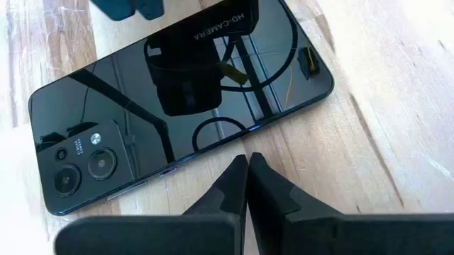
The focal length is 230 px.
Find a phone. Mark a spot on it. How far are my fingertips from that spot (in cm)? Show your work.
Where the fingertips would meet: at (246, 167), depth ≈ 10.9 cm
Phone: at (221, 74), depth ≈ 11.7 cm
Ahead = object depth - fingertip depth = 11.7 - 10.9 = 0.8 cm
Right of the fingertips ≈ -1.2 cm
Down from the fingertips ≈ -4.5 cm
Total distance = √(ahead² + right² + down²) = √(0.8² + (-1.2)² + (-4.5)²) = 4.7 cm
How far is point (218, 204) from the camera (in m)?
0.062
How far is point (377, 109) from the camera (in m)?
0.107
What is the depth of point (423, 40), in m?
0.110
